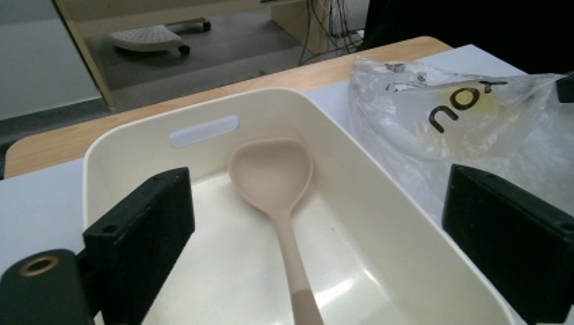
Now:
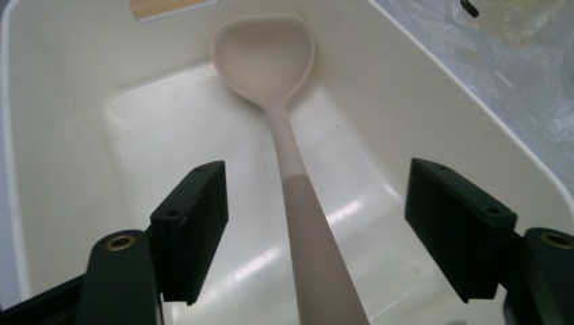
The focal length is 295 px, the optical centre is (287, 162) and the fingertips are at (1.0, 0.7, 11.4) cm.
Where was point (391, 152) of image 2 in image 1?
[379, 254]
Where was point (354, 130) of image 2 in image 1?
[347, 233]
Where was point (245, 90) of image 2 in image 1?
[256, 200]
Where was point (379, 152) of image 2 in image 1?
[369, 254]
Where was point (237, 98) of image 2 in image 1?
[248, 205]
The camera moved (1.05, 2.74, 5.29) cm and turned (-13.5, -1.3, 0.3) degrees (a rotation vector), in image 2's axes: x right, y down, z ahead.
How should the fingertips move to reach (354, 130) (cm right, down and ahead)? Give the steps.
Same point in image 1: (347, 233)
Lens distortion: small
With the camera's turn undone = (347, 233) rotated by (13.5, 1.3, -0.3) degrees = (352, 162)
Disparity in y = 162 - 130 = 32 px
Pixels from centre = 162 - 162 = 0 px
Depth = (focal length * move down - pixels from centre * move ahead) / disparity = (295 * 2.74 - 0 * 5.29) / 32 = (808.3 - 0) / 32 = 808.3 / 32 = 25.3 cm
Right of the camera = (x - centre x) * depth / focal length = (354 - 287) * 25.3 / 295 = 5.7 cm
Down from the camera = (y - centre y) * depth / focal length = (130 - 162) * 25.3 / 295 = -2.7 cm
From the fingertips = (right, down, depth) - fingertips = (5.7, -2.7, 25.3) - (1.0, 0.7, 11.4) = (4.7, -3.4, 13.9) cm
Would closing now pinch that exact spot? no
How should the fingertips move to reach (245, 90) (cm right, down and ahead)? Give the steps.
Same point in image 1: (256, 200)
Lens distortion: small
With the camera's turn undone = (256, 200) rotated by (13.5, 1.3, -0.3) degrees = (263, 130)
Disparity in y = 130 - 90 = 40 px
Pixels from centre = 130 - 162 = -32 px
Depth = (focal length * move down - pixels from centre * move ahead) / disparity = (295 * 2.74 - (-32) * 5.29) / 40 = (808.3 - (-169.28)) / 40 = 977.58 / 40 = 24.4 cm
Right of the camera = (x - centre x) * depth / focal length = (245 - 287) * 24.4 / 295 = -3.5 cm
Down from the camera = (y - centre y) * depth / focal length = (90 - 162) * 24.4 / 295 = -6.0 cm
From the fingertips = (right, down, depth) - fingertips = (-3.5, -6.0, 24.4) - (1.0, 0.7, 11.4) = (-4.5, -6.7, 13.0) cm
Would closing now pinch that exact spot? no
